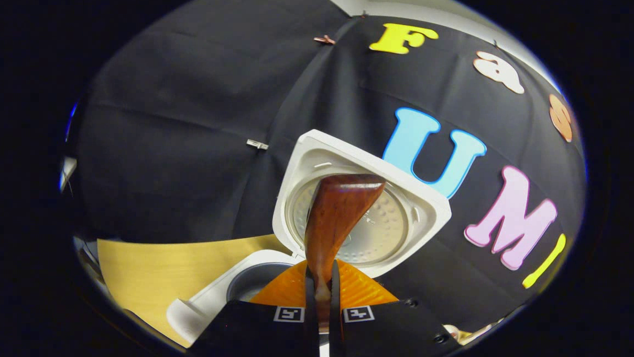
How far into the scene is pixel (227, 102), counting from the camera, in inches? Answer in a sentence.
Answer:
In this image, the depth of pixel (227, 102) is roughly 27.2 inches.
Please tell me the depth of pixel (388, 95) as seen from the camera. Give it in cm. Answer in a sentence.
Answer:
The z-distance from the camera to pixel (388, 95) is 53.8 centimeters.
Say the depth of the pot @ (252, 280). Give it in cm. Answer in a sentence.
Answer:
The pot @ (252, 280) lies at roughly 23.2 centimeters from the camera.
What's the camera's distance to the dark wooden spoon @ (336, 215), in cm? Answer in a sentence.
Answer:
The dark wooden spoon @ (336, 215) has a depth from the camera of 8.4 centimeters.
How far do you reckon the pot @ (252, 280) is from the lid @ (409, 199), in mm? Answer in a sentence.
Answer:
Between the pot @ (252, 280) and the lid @ (409, 199), the distance is 278 millimeters.
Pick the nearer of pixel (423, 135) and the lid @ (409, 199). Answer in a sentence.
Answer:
In the comparison between pixel (423, 135) and the lid @ (409, 199), the closer to the camera is the lid @ (409, 199).
